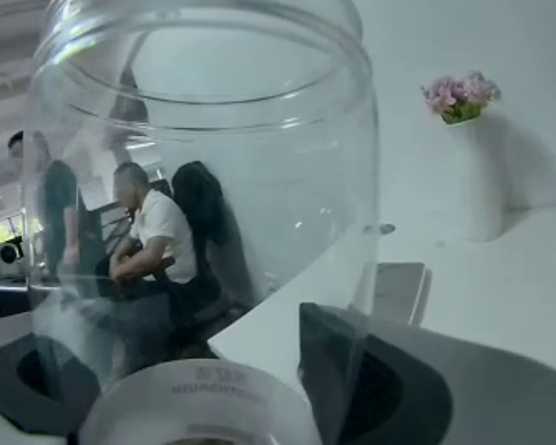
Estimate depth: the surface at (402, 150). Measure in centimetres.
64.7 centimeters
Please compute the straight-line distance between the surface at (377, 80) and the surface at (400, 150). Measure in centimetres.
19.0 centimeters
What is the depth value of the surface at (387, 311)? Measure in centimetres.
39.7 centimeters
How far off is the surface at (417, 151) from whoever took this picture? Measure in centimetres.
62.2 centimeters
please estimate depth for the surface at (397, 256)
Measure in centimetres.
55.6 centimeters
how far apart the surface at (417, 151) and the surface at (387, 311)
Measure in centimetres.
42.4 centimeters
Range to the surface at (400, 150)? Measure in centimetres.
65.0 centimeters
